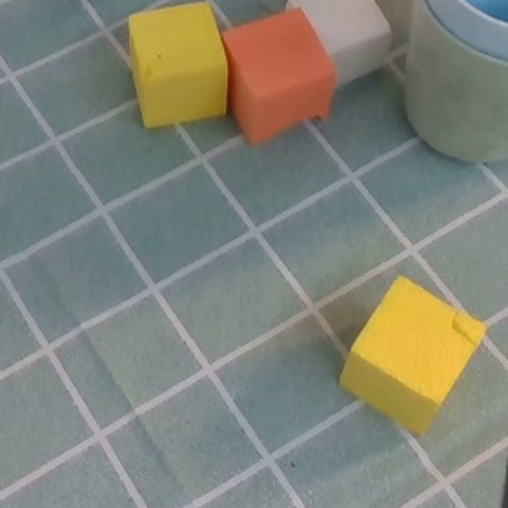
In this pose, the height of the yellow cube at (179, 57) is 0.04 meters.
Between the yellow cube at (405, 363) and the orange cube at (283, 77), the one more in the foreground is the yellow cube.
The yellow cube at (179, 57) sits 0.44 meters from the camera.
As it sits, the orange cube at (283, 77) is 0.04 meters tall.
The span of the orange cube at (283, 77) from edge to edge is 0.04 meters.
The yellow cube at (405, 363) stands 0.04 meters high.
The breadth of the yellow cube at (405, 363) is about 0.03 meters.
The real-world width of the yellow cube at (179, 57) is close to 0.04 meters.
